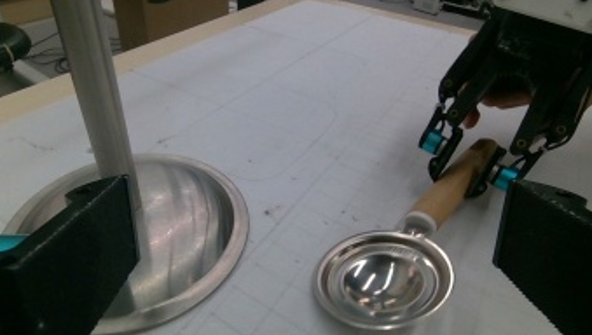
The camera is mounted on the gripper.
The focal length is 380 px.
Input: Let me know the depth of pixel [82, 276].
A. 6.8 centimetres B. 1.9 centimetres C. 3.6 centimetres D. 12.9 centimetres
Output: A
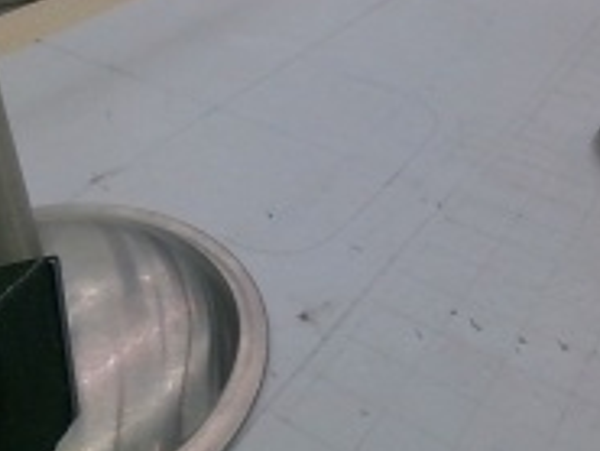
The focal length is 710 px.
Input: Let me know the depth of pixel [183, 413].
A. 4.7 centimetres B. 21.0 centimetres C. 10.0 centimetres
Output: B
